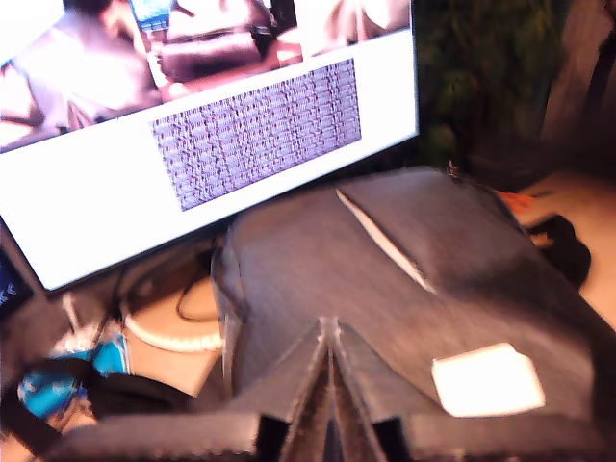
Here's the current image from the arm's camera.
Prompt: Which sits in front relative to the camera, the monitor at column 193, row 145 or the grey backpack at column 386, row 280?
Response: grey backpack

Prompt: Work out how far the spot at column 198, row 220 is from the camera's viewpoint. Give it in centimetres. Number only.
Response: 52.0

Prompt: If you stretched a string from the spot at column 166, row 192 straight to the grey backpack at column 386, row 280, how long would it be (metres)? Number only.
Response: 0.294

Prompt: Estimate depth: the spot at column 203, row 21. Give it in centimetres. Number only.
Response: 44.5

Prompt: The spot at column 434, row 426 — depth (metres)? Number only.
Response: 0.056

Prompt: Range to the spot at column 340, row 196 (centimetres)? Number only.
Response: 41.3

